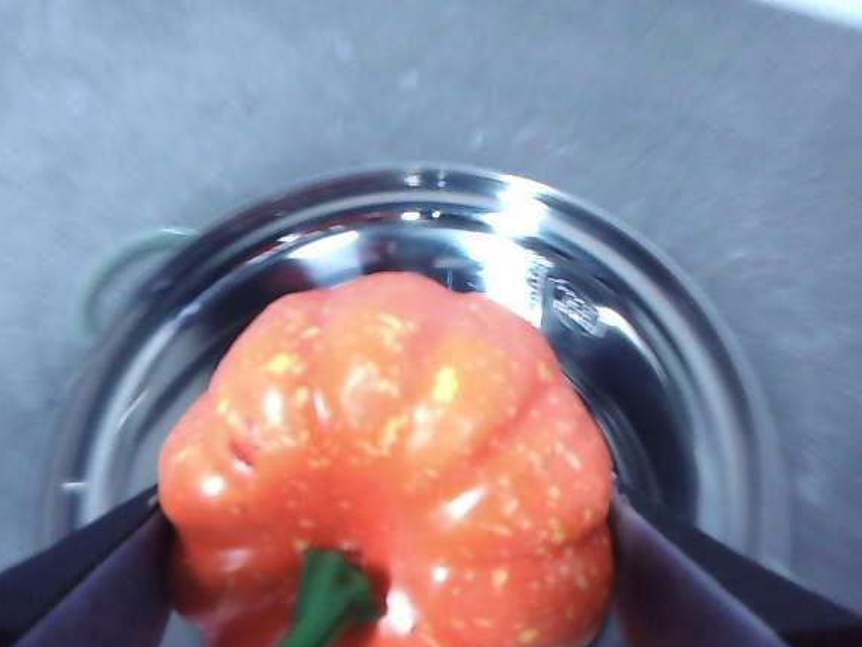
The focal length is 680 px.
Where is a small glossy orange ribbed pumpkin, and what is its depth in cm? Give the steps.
Location: (388, 507)
Edge pixels: (160, 498), (608, 498)
Apparent size = 608 - 160 = 448 px
Physical size ≈ 7.5 cm
Distance from the camera = focal length × physical size / apparent size = 680 × 7.5 / 448 = 11.4 cm
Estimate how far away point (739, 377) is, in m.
0.22
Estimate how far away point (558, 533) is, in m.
0.11
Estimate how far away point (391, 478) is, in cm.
10.5
